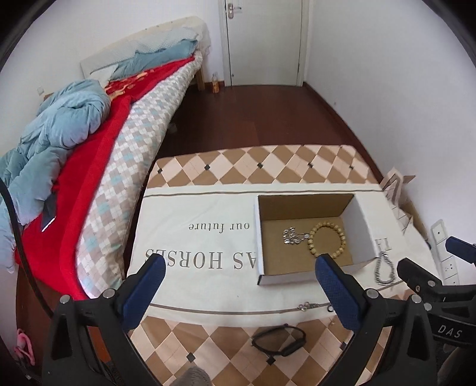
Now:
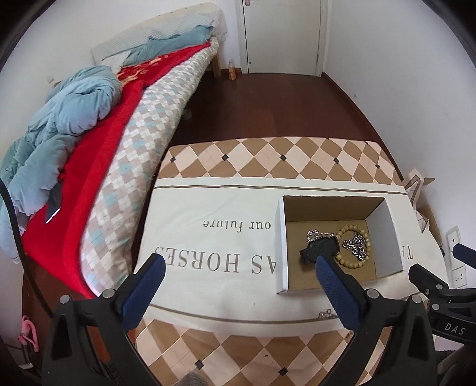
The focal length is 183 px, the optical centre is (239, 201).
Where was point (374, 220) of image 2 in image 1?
[347, 216]
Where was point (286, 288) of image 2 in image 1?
[261, 277]
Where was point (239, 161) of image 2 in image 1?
[220, 170]
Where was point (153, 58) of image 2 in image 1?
[139, 72]
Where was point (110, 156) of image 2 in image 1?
[102, 168]
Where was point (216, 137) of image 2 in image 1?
[200, 149]
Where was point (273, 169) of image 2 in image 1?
[251, 175]
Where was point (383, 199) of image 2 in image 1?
[352, 195]
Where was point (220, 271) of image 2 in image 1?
[205, 268]
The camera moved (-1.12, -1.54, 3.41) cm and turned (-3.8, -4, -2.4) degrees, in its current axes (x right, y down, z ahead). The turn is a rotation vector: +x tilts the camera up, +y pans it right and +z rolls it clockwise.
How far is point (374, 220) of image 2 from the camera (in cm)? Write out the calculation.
Match in image 1: (347, 216)
Lens distortion: too large to triangulate
Depth: about 24.6 cm
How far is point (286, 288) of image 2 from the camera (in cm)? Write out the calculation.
Match in image 1: (261, 277)
Lens distortion: too large to triangulate
Depth: about 17.1 cm
